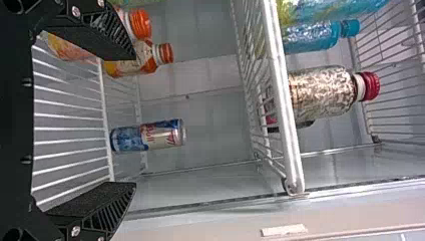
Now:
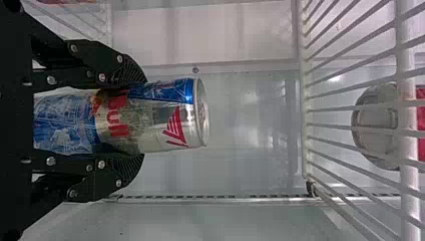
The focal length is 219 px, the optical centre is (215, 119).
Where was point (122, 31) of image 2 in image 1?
[144, 80]
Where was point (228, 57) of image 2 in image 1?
[204, 89]
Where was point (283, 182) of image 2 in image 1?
[242, 155]
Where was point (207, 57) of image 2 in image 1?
[193, 90]
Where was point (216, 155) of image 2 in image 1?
[203, 144]
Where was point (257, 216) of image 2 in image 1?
[224, 169]
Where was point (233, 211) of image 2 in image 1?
[213, 170]
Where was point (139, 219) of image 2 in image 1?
[165, 177]
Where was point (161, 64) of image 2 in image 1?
[167, 96]
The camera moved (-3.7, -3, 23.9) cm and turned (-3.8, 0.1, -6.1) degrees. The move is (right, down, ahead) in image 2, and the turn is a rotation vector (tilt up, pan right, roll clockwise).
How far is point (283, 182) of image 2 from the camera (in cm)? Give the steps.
Match in image 1: (242, 155)
Lens distortion: small
Corrected for the turn = (242, 155) rotated by (3.8, -0.1, 6.1) degrees = (238, 143)
Shift in x = 238 - 283 = -45 px
Pixels from centre = 238 - 215 = 23 px
Depth = (focal length * move right - pixels from centre * move ahead) / shift = (219 * (-3.7) - 23 * 23.9) / (-45) = (-810.3 - 549.7) / (-45) = -1360 / (-45) = 30.2 cm
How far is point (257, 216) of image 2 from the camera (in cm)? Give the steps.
Match in image 1: (224, 169)
Lens distortion: small
Corrected for the turn = (224, 169) rotated by (3.8, -0.1, 6.1) degrees = (219, 155)
Shift in y = 155 - 216 = -61 px
Pixels from centre = 155 - 119 = 36 px
Depth = (focal length * move down - pixels from centre * move ahead) / shift = (219 * (-3) - 36 * 23.9) / (-61) = (-657 - 860.4) / (-61) = -1517.4 / (-61) = 24.9 cm
